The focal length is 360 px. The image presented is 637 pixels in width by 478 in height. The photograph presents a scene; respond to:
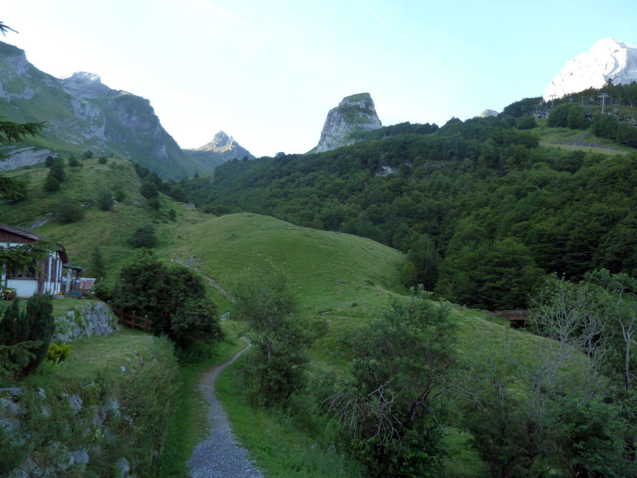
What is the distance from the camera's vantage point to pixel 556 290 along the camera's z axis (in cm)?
3666

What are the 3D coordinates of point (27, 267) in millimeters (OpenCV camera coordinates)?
(-5674, 552, 7094)

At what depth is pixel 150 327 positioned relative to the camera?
882 inches

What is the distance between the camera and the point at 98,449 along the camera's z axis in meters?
8.42

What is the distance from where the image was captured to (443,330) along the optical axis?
15.2m

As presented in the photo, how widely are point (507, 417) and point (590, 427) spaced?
3.12 metres

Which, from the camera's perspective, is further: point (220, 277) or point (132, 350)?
point (220, 277)

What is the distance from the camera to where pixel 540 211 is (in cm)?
7925

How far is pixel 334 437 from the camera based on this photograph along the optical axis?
17.2m

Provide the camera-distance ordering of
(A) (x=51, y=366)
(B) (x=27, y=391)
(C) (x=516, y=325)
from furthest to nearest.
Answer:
(C) (x=516, y=325) → (A) (x=51, y=366) → (B) (x=27, y=391)

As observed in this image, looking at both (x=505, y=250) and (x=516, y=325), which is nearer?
(x=516, y=325)

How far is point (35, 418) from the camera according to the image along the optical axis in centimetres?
729

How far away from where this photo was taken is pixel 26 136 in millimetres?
7422

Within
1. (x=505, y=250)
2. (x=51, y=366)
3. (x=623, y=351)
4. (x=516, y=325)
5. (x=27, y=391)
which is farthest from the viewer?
(x=505, y=250)

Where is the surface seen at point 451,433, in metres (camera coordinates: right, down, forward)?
(8.56, 12.47, 23.33)

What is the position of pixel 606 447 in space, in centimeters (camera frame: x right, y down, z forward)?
(1143, 825, 1441)

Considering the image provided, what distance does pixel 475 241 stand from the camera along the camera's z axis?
259 ft

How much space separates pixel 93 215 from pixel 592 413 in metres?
80.9

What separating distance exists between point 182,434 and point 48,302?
25.1 feet

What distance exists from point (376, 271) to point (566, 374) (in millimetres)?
44349

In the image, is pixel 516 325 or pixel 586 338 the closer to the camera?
pixel 586 338

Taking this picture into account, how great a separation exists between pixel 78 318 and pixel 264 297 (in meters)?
8.84

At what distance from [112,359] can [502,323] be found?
43.4 m
